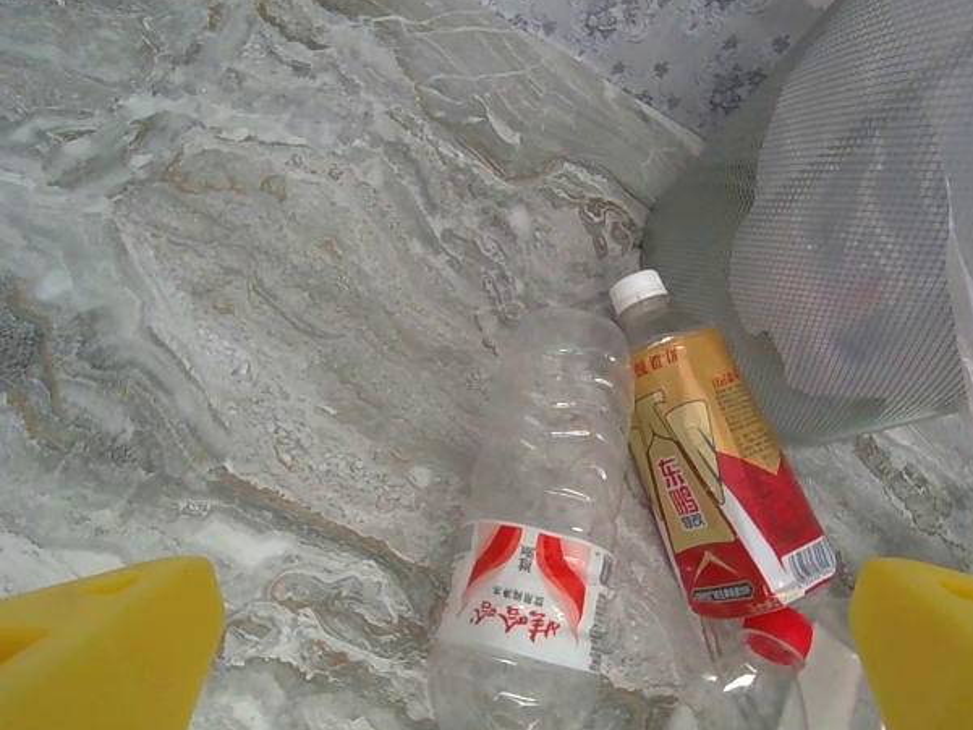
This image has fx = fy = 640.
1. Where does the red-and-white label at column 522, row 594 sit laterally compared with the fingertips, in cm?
left: 0.4 centimetres
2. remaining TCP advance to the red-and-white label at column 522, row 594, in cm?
10.7 centimetres
